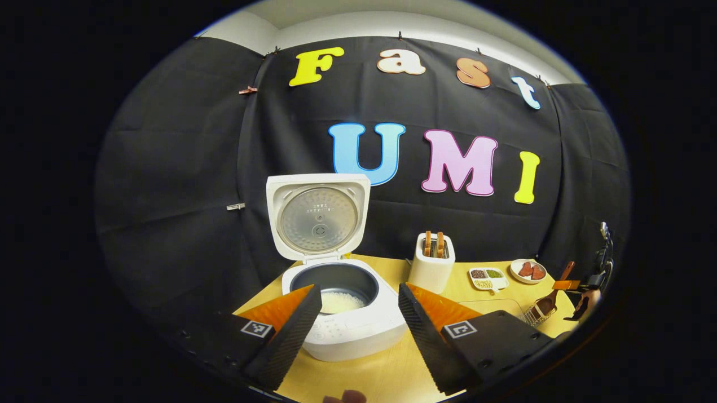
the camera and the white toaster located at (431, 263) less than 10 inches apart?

no

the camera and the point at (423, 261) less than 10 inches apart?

no

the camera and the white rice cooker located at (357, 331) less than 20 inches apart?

yes

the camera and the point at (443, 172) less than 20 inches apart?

no

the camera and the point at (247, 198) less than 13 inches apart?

no

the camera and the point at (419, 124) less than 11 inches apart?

no

